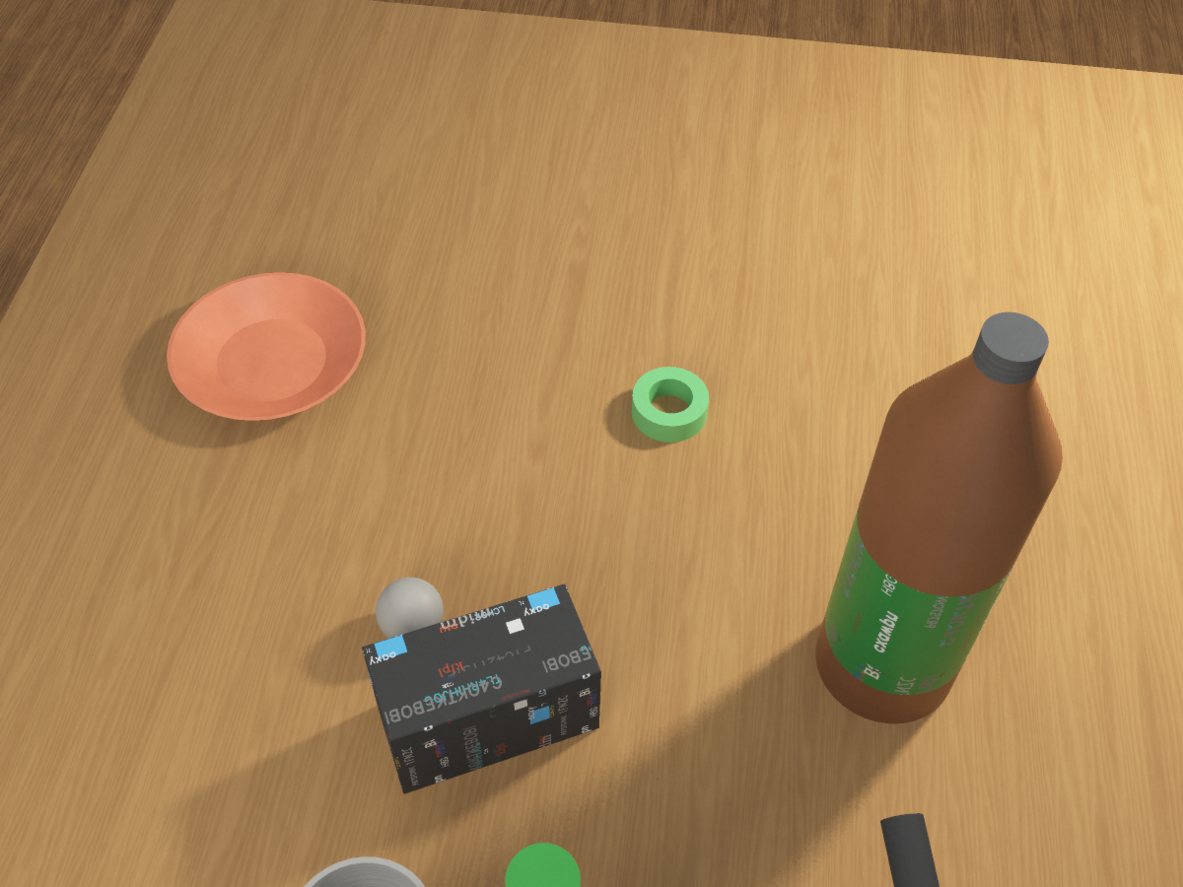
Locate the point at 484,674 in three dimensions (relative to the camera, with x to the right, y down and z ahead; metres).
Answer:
(-0.061, 0.131, 0.749)

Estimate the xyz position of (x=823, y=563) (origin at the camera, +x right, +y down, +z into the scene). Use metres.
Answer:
(0.156, 0.081, 0.887)

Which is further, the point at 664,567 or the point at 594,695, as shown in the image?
the point at 664,567

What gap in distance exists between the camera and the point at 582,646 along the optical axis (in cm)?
76.1

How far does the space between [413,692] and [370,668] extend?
0.097ft

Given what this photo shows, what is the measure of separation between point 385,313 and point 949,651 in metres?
0.502

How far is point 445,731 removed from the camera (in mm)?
740

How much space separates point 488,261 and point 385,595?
1.100 ft

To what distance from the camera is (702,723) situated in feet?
2.677

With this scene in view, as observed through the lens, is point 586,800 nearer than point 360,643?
Yes

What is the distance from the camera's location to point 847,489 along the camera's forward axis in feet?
3.031

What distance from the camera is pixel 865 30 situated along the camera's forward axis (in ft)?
7.988

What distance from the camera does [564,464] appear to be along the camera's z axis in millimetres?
934

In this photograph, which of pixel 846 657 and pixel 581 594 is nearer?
pixel 846 657

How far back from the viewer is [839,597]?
77.0 centimetres

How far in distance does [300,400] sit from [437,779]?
0.307 m

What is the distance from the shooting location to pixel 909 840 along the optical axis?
25.47 inches
